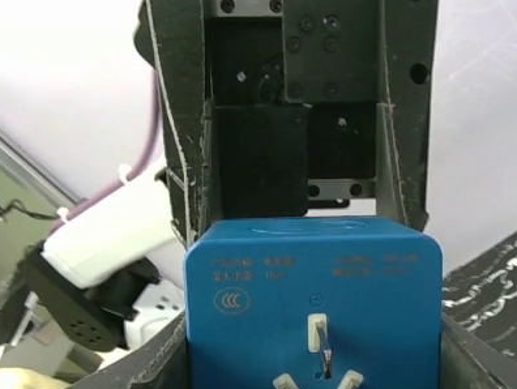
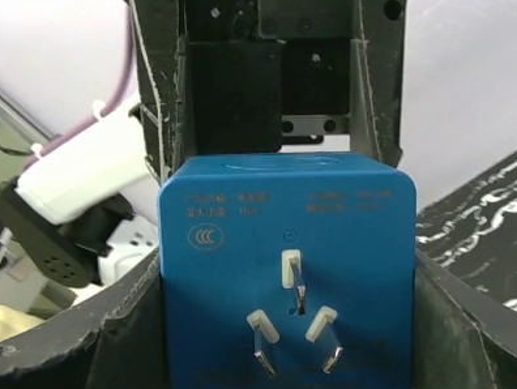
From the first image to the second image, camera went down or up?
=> down
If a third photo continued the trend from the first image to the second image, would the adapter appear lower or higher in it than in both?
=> higher
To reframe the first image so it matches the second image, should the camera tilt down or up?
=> down
